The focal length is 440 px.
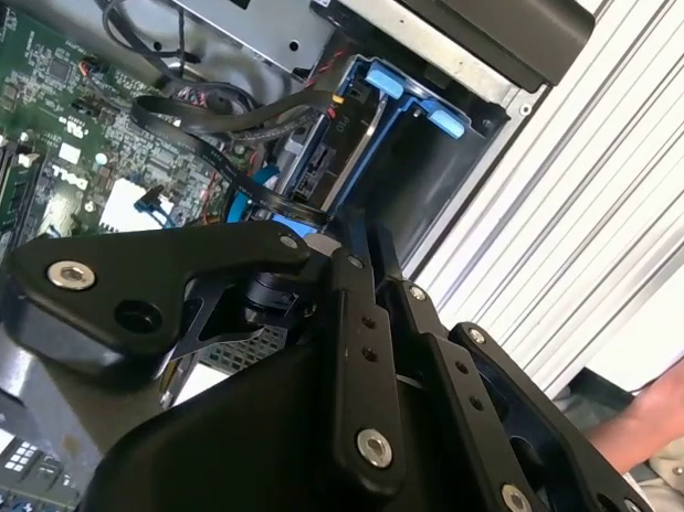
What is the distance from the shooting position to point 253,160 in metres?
0.33

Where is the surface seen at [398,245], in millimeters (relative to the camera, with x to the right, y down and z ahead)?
(31, -6, 239)

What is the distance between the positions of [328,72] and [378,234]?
0.350 feet

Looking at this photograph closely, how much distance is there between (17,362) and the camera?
0.07 metres

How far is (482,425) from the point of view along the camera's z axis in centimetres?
7.8

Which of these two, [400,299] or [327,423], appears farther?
[400,299]

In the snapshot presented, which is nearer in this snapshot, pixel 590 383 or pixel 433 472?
pixel 433 472

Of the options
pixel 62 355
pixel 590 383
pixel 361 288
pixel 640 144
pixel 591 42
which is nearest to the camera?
pixel 62 355

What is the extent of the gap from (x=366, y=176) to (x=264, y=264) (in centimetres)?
25.1

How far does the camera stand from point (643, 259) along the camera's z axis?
39.8cm

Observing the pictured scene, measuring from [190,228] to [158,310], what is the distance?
2.9 cm

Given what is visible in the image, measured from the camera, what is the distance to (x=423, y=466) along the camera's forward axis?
0.244 ft

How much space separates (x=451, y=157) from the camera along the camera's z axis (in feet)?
0.76

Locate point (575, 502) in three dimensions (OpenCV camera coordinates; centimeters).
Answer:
(4.2, 4.5, 7.8)

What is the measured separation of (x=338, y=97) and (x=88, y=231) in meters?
0.26

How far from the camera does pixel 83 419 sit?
0.205 feet

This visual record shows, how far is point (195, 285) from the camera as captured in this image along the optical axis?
89 mm

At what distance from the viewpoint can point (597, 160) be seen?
0.36m

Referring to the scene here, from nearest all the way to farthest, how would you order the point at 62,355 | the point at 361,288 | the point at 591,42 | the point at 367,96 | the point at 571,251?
1. the point at 62,355
2. the point at 361,288
3. the point at 367,96
4. the point at 591,42
5. the point at 571,251

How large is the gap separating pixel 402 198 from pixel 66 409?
0.23 meters

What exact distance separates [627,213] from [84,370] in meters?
0.43

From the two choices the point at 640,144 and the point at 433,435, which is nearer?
the point at 433,435

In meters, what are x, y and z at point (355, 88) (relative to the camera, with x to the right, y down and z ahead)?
(0.006, -0.073, 0.190)
